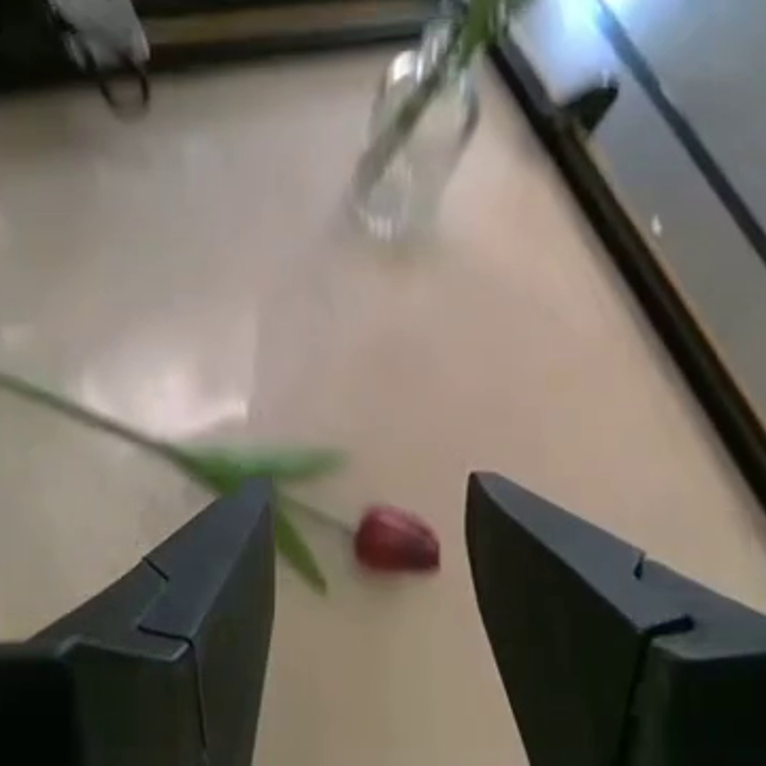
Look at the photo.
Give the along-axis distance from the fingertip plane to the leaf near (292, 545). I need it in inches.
Estimated 9 inches.
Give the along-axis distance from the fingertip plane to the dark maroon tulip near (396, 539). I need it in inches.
Estimated 9 inches.
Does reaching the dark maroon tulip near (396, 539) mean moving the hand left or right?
I'd say right.
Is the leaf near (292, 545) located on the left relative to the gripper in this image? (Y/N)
Y
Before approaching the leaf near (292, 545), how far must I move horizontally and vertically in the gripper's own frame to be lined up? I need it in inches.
Go 1 inch to the left and 6 inches down.
